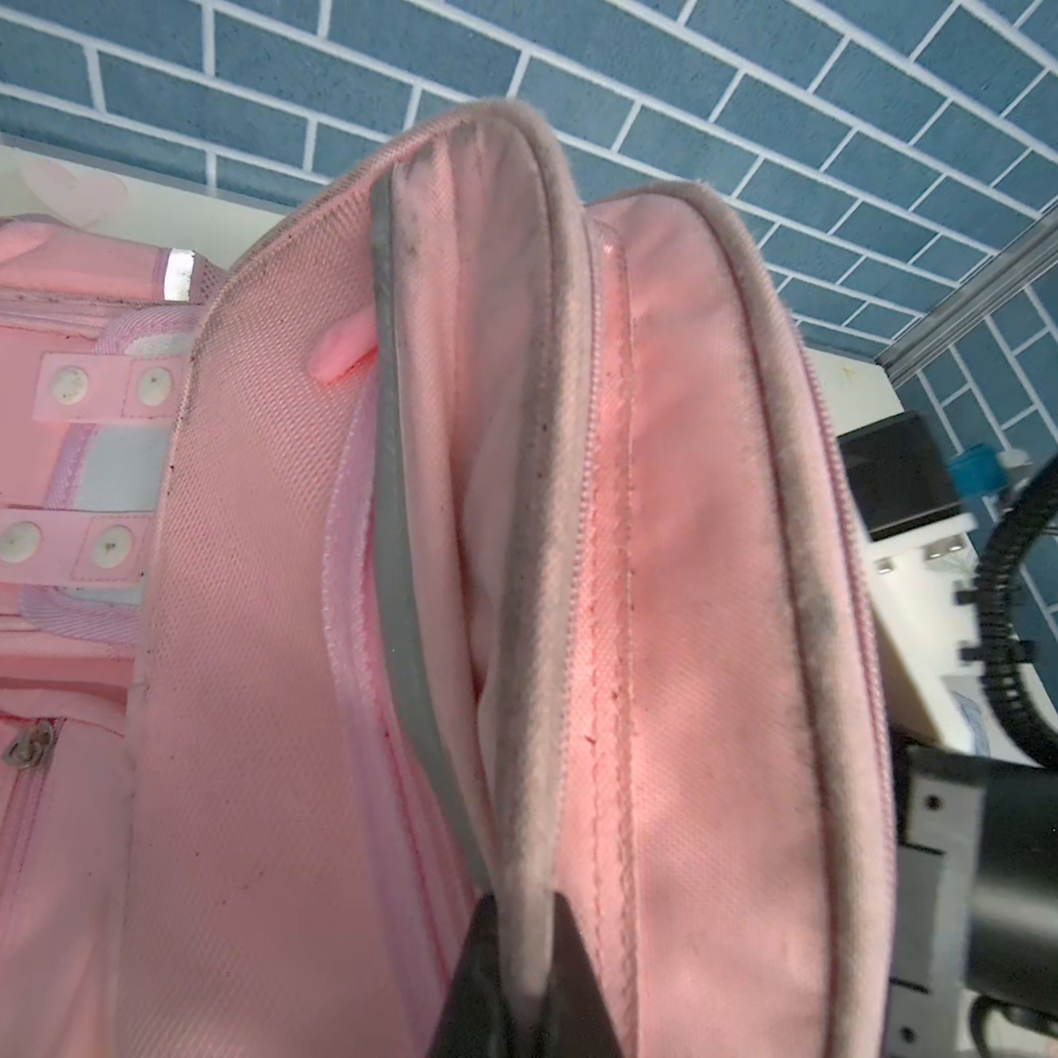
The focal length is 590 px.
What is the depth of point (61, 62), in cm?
35.4
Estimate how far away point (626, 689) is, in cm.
9.9
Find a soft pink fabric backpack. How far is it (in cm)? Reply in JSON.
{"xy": [460, 545], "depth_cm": 10.9}
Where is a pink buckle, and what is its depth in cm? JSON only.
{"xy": [60, 548], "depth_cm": 23.6}
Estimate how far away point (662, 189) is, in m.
0.118
